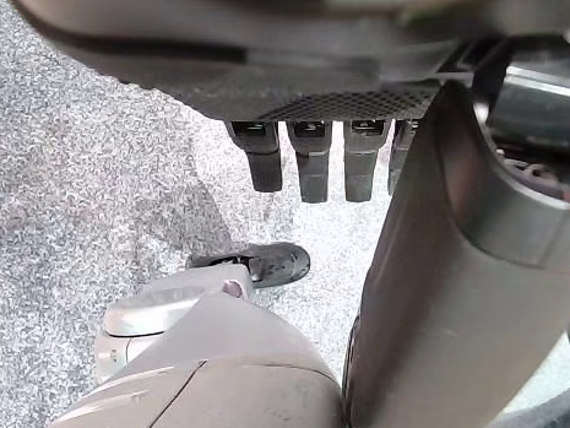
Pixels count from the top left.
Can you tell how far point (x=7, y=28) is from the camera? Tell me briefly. It's 61.9 cm away.
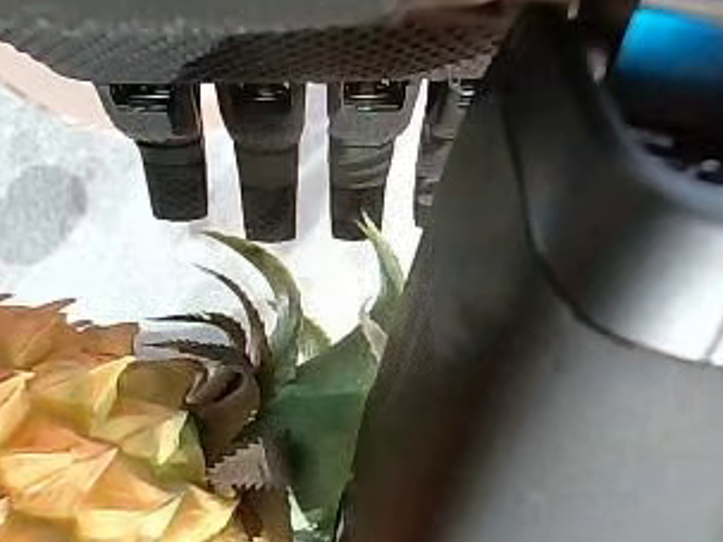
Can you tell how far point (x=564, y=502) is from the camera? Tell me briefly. It's 6.1 cm away.
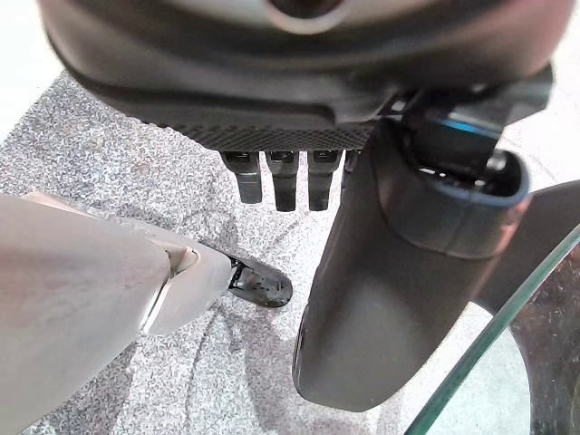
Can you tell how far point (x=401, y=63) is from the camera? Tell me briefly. It's 4.4 cm away.
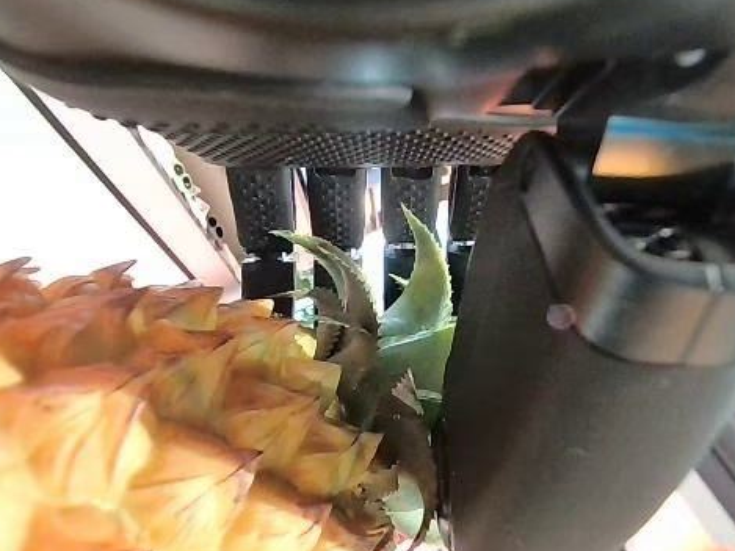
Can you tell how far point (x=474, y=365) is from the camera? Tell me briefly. It's 7.5 cm away.
